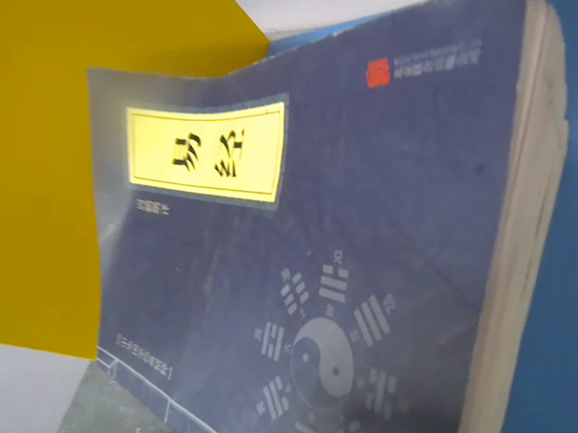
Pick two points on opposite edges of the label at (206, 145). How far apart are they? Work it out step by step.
Actual size ≈ 2.9 cm
Edge pixels: (206, 113), (206, 195)
Apparent size = 195 - 113 = 82 px
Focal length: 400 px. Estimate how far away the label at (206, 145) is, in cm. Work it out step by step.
Distance from the camera = focal length * actual size / apparent size = 400 * 2.9 / 82 = 14.1 cm
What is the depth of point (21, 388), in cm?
52.3
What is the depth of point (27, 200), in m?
0.169
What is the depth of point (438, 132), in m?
0.088
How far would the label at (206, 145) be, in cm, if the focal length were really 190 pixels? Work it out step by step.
Distance from the camera = focal length * actual size / apparent size = 190 * 2.9 / 82 = 6.7 cm
